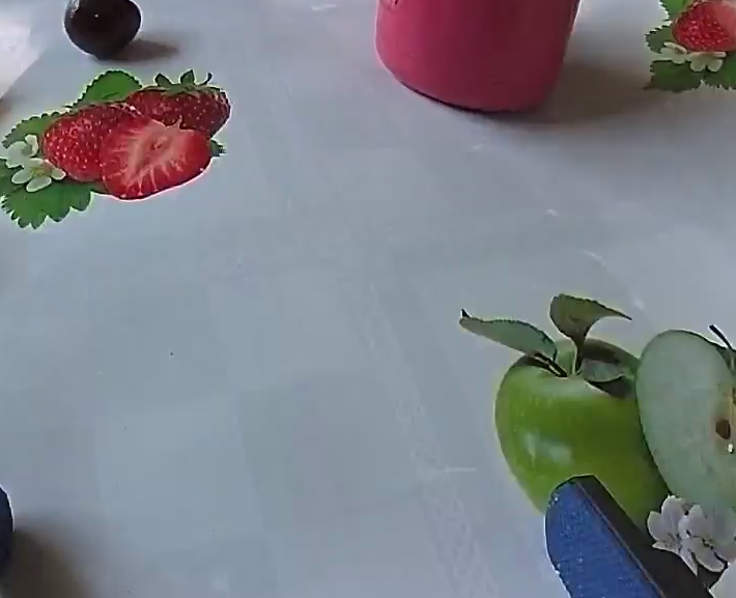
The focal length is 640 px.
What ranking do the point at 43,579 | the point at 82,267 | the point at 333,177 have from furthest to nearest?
the point at 333,177 > the point at 82,267 > the point at 43,579

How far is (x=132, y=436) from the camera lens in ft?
0.377

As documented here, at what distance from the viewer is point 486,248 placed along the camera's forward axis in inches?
6.47

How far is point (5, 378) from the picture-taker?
4.68 inches

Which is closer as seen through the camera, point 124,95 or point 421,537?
point 421,537

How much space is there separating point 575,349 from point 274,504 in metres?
0.078

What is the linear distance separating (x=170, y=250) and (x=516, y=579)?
0.353ft

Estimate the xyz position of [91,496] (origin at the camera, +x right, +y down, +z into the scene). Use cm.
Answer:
(-5.0, 3.7, 10.5)

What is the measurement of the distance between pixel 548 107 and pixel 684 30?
3.46 inches

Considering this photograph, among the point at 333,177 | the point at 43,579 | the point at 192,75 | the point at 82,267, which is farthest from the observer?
the point at 192,75

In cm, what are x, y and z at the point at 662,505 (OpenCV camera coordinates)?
(6.4, 4.3, 12.1)

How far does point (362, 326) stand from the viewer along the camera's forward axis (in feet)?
0.463

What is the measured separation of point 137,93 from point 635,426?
0.587ft

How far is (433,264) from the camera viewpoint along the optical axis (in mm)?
158

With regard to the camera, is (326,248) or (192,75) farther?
(192,75)

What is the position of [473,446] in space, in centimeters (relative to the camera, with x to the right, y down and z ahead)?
(2.2, 2.9, 12.5)

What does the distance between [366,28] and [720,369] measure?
0.186 meters

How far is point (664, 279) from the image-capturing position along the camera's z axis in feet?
0.539

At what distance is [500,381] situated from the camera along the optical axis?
5.37 inches

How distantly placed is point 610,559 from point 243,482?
0.066 m

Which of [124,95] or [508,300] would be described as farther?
[124,95]

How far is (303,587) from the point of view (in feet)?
0.332

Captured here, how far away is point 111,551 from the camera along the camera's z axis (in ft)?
0.325
